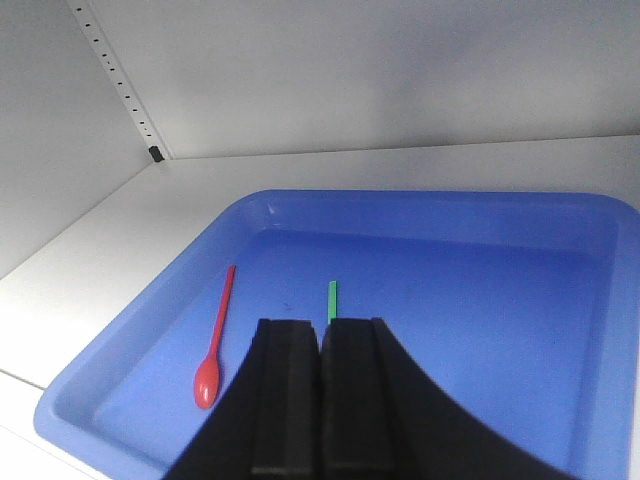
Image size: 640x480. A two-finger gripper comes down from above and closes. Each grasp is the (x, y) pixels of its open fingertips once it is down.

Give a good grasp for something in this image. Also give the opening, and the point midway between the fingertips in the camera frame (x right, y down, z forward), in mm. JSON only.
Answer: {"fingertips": [[171, 386], [247, 355]], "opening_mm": 55, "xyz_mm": [-73, 98, 334]}

